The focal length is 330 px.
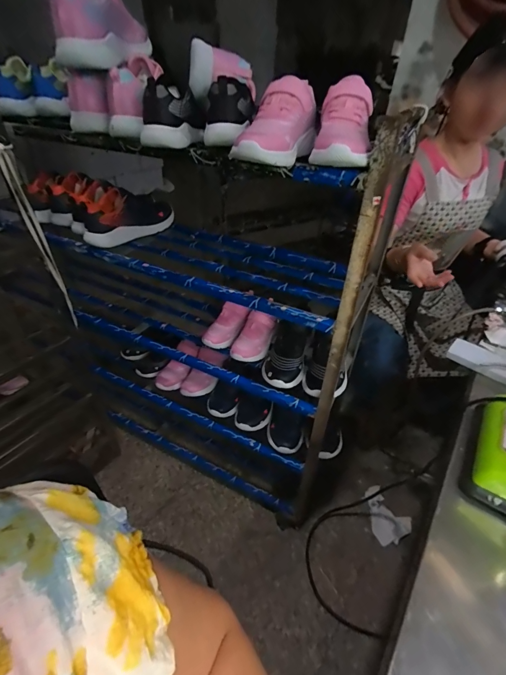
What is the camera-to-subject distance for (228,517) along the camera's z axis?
3.635 ft

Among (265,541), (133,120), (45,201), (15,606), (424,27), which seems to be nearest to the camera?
(15,606)

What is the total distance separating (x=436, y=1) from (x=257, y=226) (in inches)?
40.18

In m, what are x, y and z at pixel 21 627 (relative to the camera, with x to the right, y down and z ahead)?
(-0.090, 0.112, 0.129)

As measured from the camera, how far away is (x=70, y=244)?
0.858 m

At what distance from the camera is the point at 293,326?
0.809 m

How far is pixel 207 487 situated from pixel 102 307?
2.336 feet

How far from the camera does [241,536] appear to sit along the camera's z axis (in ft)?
3.490

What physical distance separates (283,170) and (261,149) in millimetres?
67

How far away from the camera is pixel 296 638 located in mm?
869

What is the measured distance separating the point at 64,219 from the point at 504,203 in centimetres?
155.6

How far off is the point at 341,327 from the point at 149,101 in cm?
46.7

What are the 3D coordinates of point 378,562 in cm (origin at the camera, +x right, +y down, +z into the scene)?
(37.4, 67.3, 100.1)

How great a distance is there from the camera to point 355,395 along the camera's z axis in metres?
1.235

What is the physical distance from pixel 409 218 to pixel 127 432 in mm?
1215

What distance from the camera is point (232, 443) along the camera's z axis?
47.60 inches

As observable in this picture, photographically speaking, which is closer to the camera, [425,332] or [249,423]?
[249,423]

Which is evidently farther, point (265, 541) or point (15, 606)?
point (265, 541)

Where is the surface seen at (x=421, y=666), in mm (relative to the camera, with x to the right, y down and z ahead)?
(160, 312, 318)

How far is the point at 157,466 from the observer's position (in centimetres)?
123.4

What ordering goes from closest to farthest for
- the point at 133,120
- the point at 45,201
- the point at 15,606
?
the point at 15,606 < the point at 133,120 < the point at 45,201

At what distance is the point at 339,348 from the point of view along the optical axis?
0.615 metres

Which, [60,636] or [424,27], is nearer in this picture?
[60,636]
